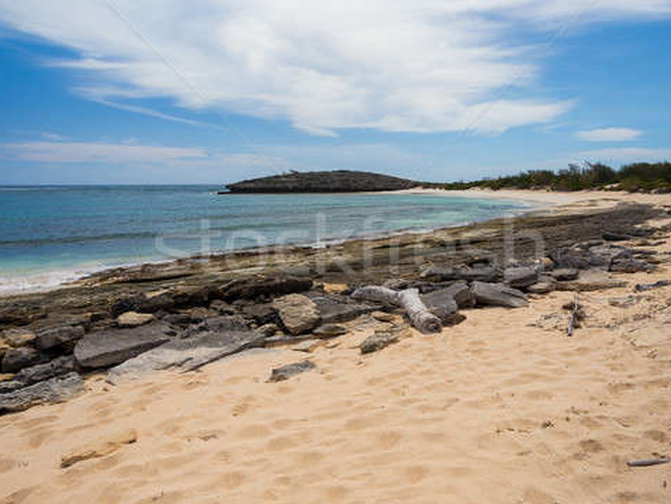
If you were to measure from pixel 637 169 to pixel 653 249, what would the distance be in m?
39.1

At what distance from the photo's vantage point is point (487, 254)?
12.2 meters

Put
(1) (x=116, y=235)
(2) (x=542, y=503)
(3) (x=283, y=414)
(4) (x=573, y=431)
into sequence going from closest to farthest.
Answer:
(2) (x=542, y=503)
(4) (x=573, y=431)
(3) (x=283, y=414)
(1) (x=116, y=235)

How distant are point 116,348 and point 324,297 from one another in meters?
3.67

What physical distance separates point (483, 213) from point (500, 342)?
26267 mm

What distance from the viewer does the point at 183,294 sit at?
788cm

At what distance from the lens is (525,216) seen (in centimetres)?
2327

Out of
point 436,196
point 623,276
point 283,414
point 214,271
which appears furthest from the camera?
point 436,196

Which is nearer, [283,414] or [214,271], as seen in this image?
[283,414]

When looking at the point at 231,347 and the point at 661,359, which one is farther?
the point at 231,347

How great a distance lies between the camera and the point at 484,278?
8.55m

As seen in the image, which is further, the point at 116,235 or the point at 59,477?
the point at 116,235

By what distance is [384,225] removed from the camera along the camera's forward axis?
80.0 ft

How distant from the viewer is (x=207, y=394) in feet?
14.8

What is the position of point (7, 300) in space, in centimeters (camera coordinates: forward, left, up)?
(962, 748, -111)

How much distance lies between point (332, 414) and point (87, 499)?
195cm

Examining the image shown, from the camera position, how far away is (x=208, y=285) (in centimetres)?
843

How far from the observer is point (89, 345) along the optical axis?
5.86m

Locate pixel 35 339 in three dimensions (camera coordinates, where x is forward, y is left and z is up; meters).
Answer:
(6.14, 4.37, -1.28)

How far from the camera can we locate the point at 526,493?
2.57 meters

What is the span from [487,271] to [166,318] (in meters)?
6.53

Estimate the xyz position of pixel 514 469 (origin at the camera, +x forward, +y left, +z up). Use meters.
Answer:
(2.79, -1.23, -1.50)

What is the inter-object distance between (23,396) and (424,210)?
109 feet
